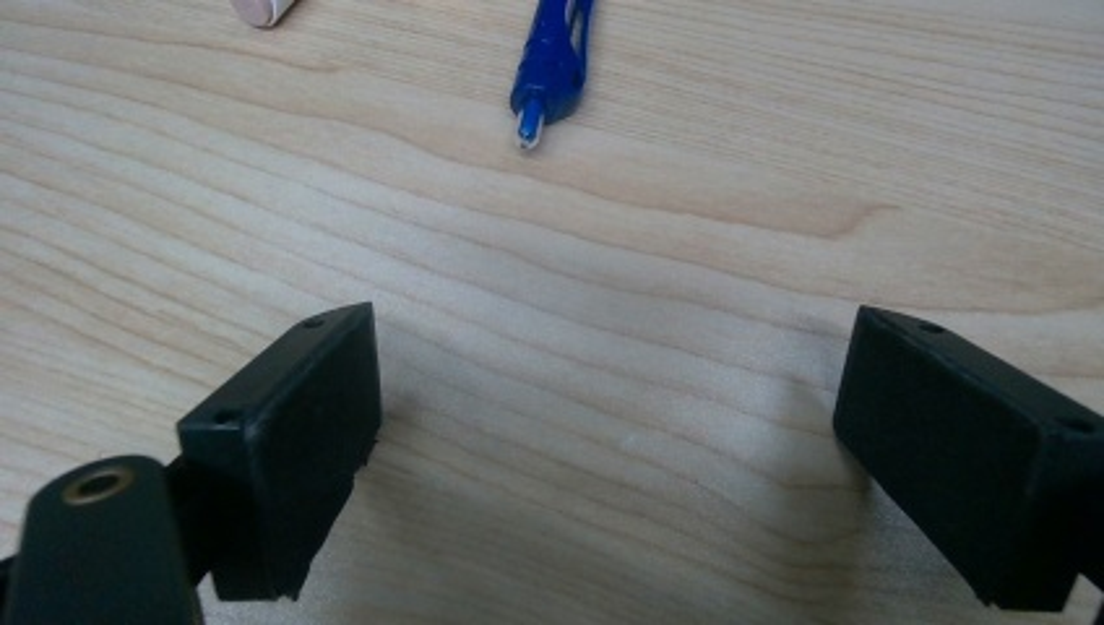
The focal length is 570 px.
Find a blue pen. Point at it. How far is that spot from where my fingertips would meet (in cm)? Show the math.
Where the fingertips would meet: pixel (595, 345), depth ≈ 11.2 cm
Blue pen: pixel (545, 95), depth ≈ 12.7 cm
Forward = object depth - fingertip depth = 12.7 - 11.2 = 1.5 cm
Right of the fingertips ≈ -1.0 cm
Down from the fingertips ≈ -5.5 cm
Distance = sqrt(forward^2 + right^2 + down^2) = sqrt(1.5^2 + (-1.0)^2 + (-5.5)^2) = 5.8 cm
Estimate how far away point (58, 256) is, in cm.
12.3
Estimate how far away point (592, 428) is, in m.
0.108
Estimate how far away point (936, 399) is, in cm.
7.3
